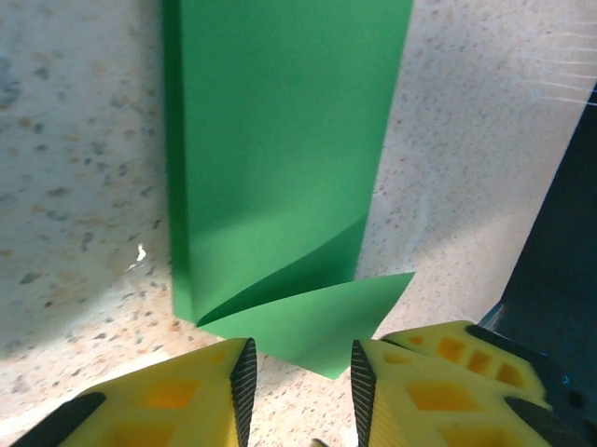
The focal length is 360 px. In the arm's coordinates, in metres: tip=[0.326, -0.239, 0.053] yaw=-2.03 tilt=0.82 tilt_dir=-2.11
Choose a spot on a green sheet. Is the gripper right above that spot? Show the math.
Green sheet: at (281, 84)
Spot straight below the gripper: (215, 287)
Offset right in the picture ≈ 0.033 m
Offset up in the picture ≈ 0.057 m
Picture right, in the arm's axes = (cos(yaw), sin(yaw)) = (cos(-2.03), sin(-2.03)) = (-0.443, -0.896)
Picture up, in the arm's axes = (-sin(yaw), cos(yaw)) = (0.896, -0.443)
Move = offset right × picture right + offset up × picture up = 0.033 × (-0.443, -0.896) + 0.057 × (0.896, -0.443) = (0.036, -0.055) m
Target = tip + move = (0.326, -0.239) + (0.036, -0.055) = (0.362, -0.294) m
Distance to move = √(0.036² + (-0.055)²) = 0.066 m
Lined up (within 0.02 m)? 0.066 ≥ 0.02, so no
